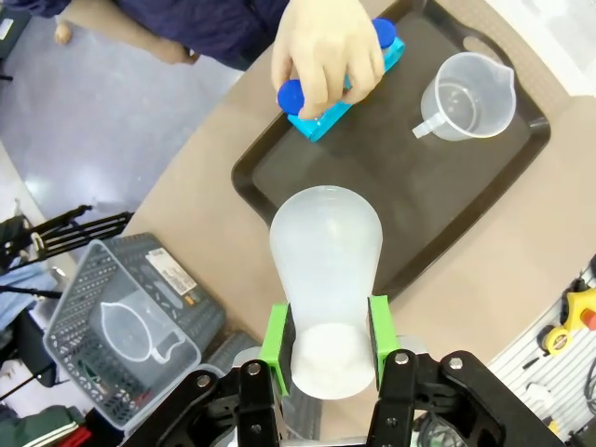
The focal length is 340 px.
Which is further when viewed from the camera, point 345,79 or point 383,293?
point 383,293

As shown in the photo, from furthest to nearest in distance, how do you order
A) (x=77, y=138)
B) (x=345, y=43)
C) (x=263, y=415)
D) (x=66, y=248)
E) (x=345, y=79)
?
(x=77, y=138)
(x=66, y=248)
(x=345, y=79)
(x=345, y=43)
(x=263, y=415)

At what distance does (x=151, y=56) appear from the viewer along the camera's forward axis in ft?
4.60

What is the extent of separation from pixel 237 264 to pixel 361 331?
0.40 meters

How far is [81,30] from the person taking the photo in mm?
1440

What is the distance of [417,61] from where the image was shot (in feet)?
1.34

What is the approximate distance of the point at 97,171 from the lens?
5.142 ft

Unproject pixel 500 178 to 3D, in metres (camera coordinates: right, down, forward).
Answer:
(0.277, -0.070, 0.409)

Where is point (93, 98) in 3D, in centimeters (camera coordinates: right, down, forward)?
(-111.9, -70.6, 149.7)

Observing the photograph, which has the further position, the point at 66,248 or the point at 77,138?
the point at 77,138

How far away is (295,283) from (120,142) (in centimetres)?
167.8

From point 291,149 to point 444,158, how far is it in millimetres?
212

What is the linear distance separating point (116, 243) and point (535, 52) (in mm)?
682

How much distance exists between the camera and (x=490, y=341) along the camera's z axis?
0.47m

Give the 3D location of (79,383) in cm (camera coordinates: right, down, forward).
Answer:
(-40.8, 28.5, 48.4)

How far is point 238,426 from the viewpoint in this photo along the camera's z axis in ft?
0.26

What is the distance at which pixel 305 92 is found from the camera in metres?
0.26

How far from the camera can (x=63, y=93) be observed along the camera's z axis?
1.53 m

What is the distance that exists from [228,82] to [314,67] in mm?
1279

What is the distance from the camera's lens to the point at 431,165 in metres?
0.43

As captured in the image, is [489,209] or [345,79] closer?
[345,79]

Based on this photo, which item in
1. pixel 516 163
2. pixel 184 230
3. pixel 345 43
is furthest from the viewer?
pixel 184 230

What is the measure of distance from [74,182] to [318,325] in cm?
198.6
